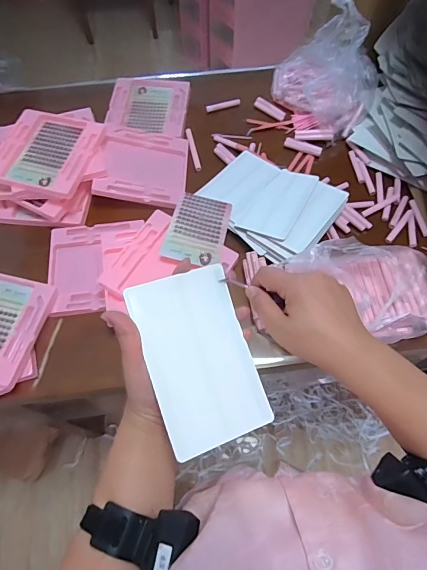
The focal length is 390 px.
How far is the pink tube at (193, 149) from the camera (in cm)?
89.7
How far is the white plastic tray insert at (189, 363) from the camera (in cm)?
39.3
